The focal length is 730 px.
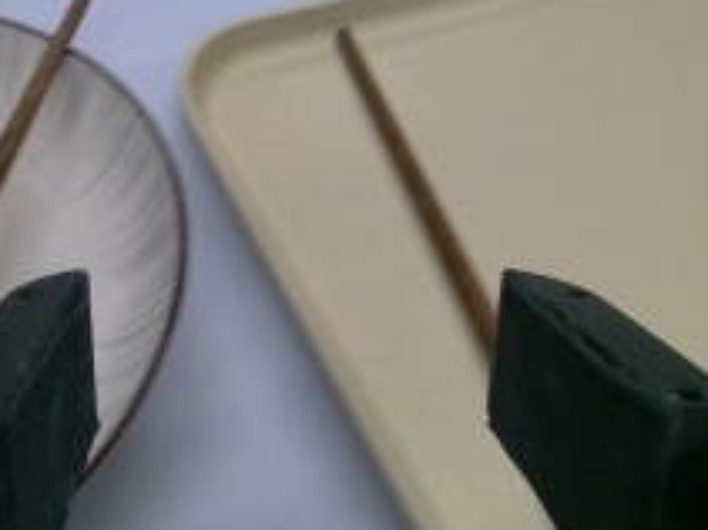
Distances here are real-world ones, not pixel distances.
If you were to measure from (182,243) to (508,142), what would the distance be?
0.120 meters

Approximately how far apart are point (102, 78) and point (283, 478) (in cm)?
11.3

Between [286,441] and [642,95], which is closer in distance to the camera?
[286,441]

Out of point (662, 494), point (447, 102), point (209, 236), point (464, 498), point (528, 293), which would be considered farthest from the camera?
point (447, 102)

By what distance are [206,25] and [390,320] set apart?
0.132m

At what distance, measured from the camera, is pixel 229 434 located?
16.4 centimetres

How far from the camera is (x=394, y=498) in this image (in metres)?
0.163

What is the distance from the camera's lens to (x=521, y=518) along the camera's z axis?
164mm

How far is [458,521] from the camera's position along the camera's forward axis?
0.160m

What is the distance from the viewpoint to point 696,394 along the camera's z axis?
0.076 m

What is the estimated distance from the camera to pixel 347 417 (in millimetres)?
173

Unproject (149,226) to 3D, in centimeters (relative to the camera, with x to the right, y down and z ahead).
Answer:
(-4.9, -0.9, 17.0)

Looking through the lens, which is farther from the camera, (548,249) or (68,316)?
(548,249)

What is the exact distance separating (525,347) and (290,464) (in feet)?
0.271

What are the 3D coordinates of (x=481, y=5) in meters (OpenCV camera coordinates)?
(0.044, -0.094, 0.278)

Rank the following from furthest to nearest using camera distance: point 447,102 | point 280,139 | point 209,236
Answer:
point 447,102 > point 280,139 > point 209,236

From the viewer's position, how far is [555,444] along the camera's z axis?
9.1cm

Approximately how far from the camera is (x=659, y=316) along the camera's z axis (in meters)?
0.205

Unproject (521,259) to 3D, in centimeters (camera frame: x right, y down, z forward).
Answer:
(4.4, -0.1, 20.9)

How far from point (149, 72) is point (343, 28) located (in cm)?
6.9

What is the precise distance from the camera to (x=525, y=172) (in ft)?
0.755

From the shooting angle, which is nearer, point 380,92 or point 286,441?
point 286,441

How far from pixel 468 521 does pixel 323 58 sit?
15.6 centimetres
